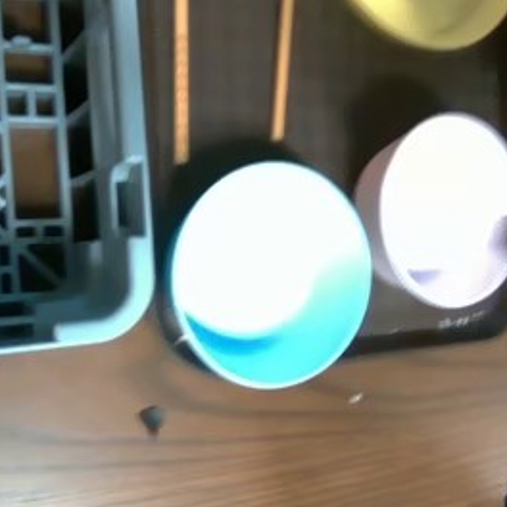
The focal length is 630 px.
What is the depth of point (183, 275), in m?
0.354
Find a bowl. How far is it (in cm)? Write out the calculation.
Position in the image: (440, 183)
Edges: (421, 124), (470, 303)
Span in pixels = sqrt((470 - 421)**2 + (303 - 124)**2) = 186 px
Actual span ~ 12.0 cm
Depth = focal length * actual span / span in pixels = 630 * 12.0 / 186 = 40.6 cm
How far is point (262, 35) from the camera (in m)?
0.377
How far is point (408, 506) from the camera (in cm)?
44.3
